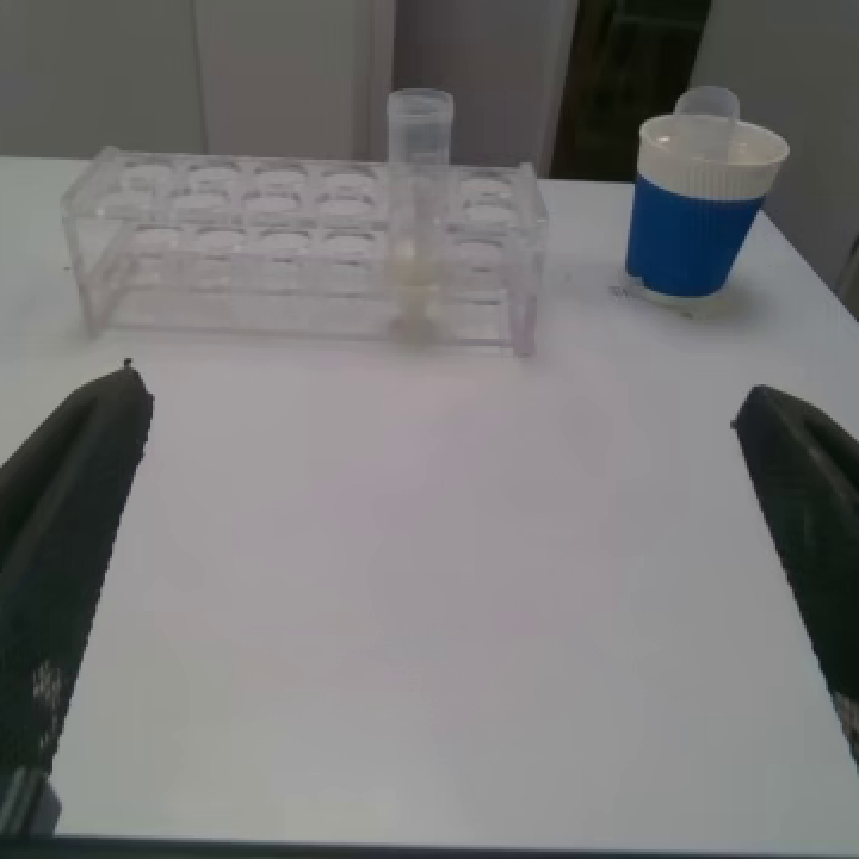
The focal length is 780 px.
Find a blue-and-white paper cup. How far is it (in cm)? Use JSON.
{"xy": [700, 189], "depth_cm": 40.7}
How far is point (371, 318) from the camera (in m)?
0.423
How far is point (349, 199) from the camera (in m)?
0.411
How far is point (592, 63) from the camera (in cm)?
265.6
